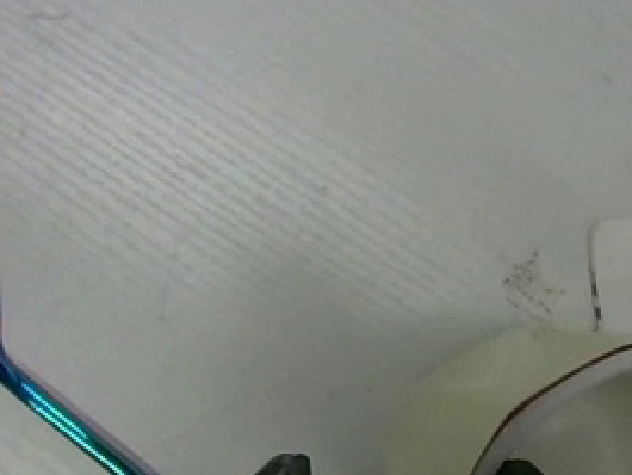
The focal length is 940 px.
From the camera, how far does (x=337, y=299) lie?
9.08 inches

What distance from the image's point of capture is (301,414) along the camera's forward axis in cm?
22.9

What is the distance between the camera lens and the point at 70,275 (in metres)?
0.228

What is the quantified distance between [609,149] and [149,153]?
4.46 inches

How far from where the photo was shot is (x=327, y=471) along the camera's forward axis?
229 millimetres

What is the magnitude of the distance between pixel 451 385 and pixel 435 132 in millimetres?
62

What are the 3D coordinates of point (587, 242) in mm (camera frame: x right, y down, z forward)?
(69, 1, 234)

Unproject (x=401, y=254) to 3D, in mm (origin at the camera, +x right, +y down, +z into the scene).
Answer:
(21, 4, 232)

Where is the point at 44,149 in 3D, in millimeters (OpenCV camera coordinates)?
(-63, -20, 229)

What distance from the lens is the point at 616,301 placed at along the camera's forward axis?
233 millimetres

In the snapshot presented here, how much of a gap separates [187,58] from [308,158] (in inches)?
1.45

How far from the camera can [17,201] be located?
0.229 metres

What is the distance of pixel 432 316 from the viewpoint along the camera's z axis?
0.232 m

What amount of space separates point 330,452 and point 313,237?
2.08 inches

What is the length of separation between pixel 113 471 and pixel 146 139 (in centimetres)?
8.0

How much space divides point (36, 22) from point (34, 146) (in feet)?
0.094

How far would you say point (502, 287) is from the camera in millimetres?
233

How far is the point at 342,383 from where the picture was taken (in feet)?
0.754
